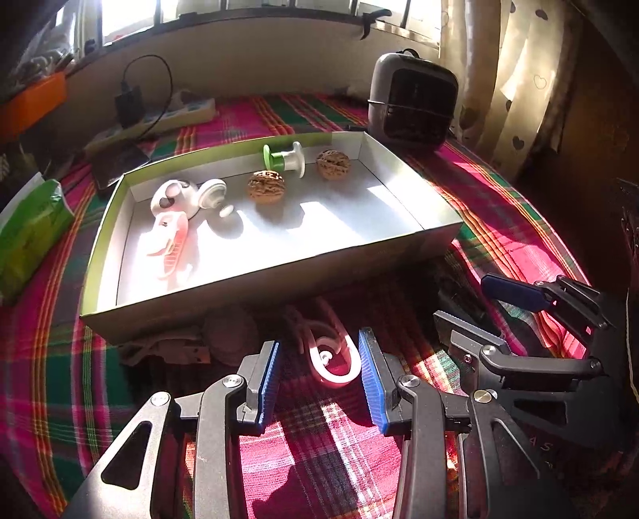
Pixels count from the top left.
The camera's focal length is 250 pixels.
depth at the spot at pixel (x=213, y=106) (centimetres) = 32.5
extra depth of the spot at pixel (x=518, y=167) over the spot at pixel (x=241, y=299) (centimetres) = 49.1
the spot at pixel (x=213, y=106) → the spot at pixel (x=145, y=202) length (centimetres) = 26.2
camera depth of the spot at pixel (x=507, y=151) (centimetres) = 59.8
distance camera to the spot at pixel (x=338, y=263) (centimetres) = 12.6
